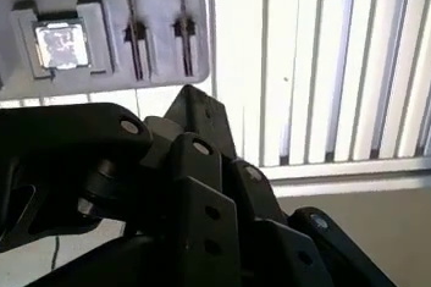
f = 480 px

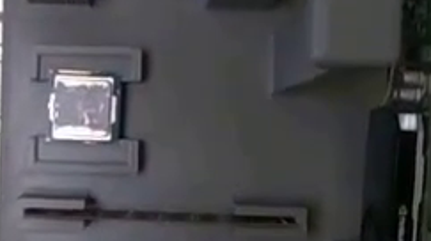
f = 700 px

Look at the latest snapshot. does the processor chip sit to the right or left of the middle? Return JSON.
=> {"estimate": "left"}
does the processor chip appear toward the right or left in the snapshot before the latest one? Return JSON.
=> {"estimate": "left"}
